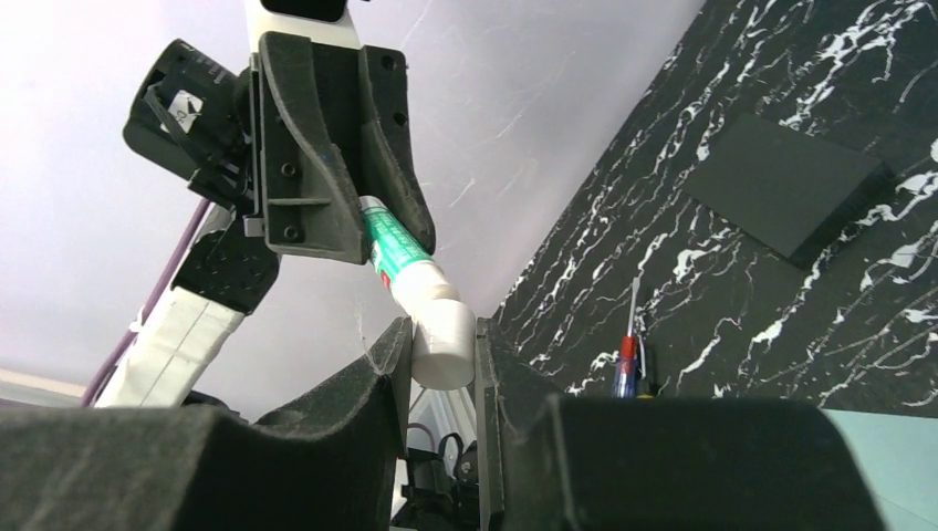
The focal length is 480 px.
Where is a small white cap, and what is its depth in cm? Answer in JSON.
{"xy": [444, 318], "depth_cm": 14.4}
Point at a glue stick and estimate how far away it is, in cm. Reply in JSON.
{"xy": [425, 293], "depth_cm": 15.5}
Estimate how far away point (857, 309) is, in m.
0.371
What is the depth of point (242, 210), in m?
0.313
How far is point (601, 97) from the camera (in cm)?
73.5
